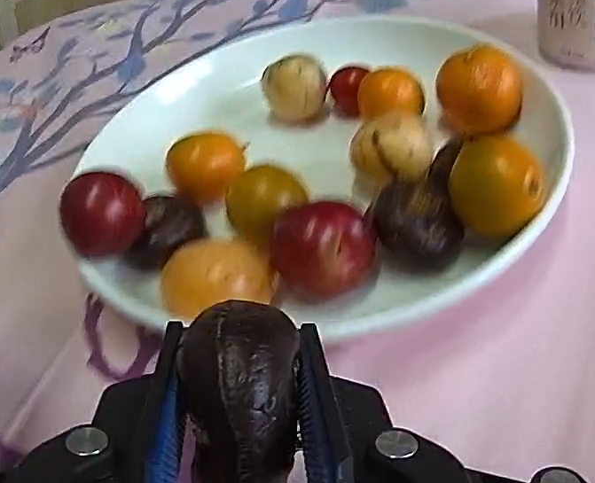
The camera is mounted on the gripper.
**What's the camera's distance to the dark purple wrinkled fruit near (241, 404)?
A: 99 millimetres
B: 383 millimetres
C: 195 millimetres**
A

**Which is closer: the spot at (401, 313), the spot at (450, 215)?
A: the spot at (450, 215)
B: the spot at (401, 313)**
B

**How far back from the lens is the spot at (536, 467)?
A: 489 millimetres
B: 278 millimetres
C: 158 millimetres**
C

